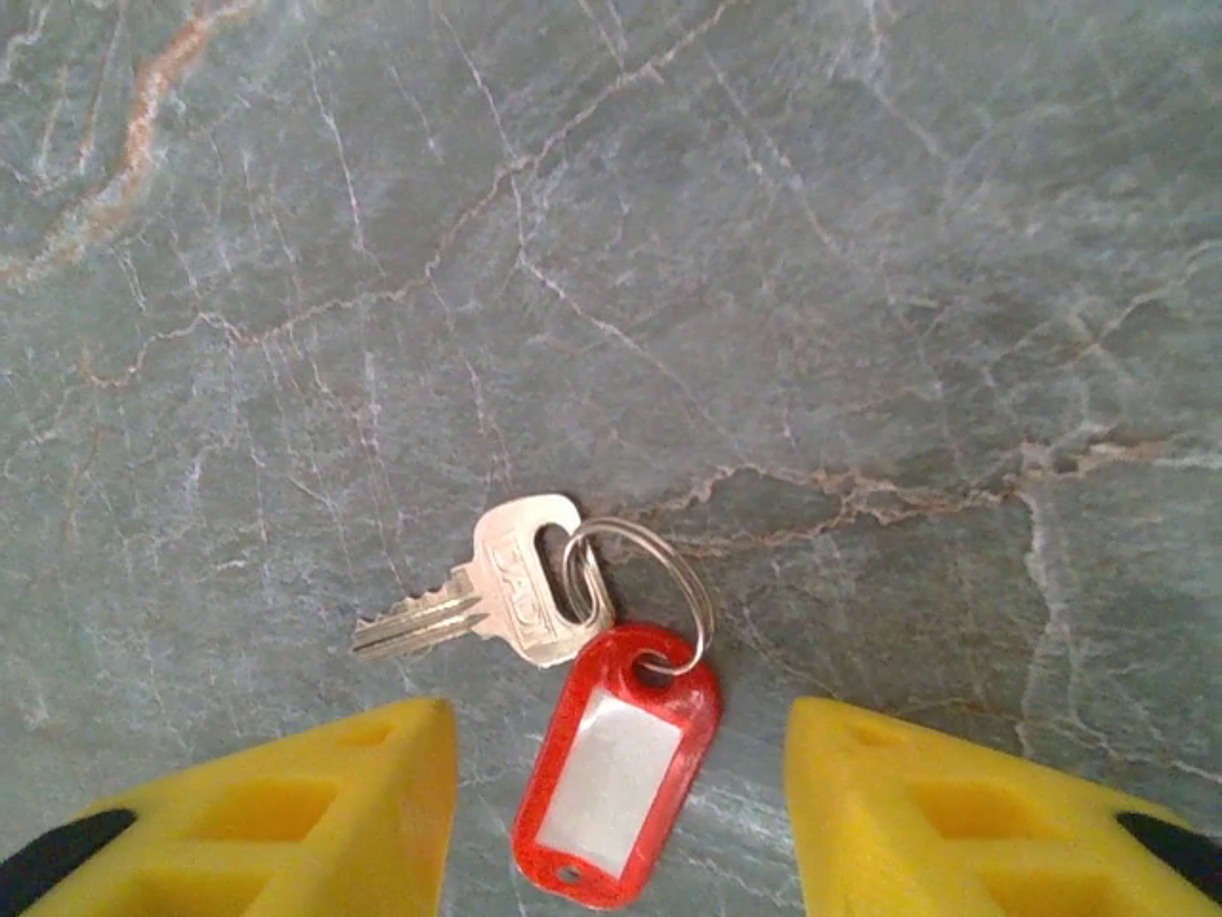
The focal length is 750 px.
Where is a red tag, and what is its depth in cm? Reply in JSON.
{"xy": [631, 734], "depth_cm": 10.6}
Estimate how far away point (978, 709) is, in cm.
8.9
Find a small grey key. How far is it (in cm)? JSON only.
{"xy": [493, 597], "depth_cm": 11.5}
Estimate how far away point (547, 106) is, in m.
0.101
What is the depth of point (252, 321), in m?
0.130
